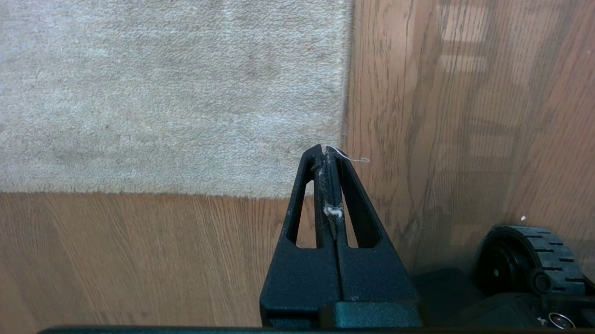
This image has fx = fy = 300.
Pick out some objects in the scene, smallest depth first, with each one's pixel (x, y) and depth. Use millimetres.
beige rug: [210, 97]; 415 mm
black rubber wheel: [512, 259]; 420 mm

